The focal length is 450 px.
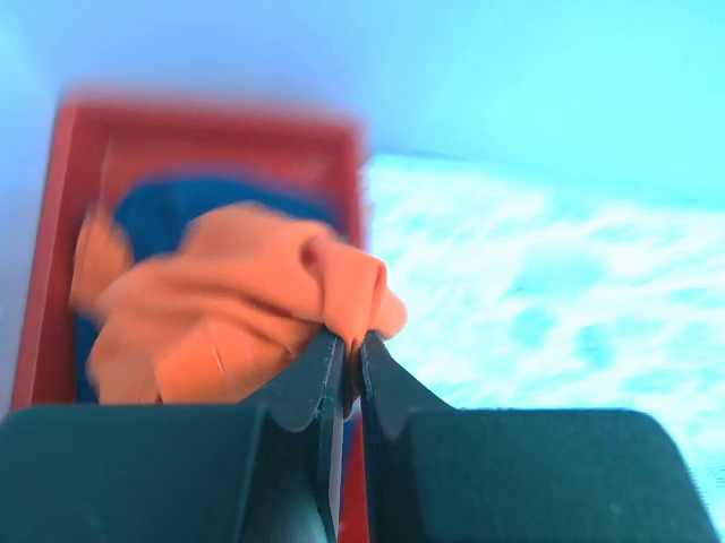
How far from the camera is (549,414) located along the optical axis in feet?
0.109

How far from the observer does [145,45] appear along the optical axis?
14.93 inches

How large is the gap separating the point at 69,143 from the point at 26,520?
48.3 centimetres

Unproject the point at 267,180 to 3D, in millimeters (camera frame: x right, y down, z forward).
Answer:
(-98, -109, 508)

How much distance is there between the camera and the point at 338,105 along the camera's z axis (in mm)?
465

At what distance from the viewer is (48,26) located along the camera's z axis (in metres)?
0.355

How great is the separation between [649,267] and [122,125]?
2.297 ft

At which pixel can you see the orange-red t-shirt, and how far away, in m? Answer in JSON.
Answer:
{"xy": [227, 318], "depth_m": 0.139}

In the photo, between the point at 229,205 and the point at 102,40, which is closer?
the point at 102,40

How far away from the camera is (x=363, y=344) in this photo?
4.68 inches

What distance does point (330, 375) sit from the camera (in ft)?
0.323

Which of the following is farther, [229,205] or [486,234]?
[486,234]

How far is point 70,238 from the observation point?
415 millimetres

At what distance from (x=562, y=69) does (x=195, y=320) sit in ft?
1.404

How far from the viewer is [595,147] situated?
0.542 meters

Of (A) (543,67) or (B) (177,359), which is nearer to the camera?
(B) (177,359)

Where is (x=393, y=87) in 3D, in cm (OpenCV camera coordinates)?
(4.0, -18.7, 44.1)
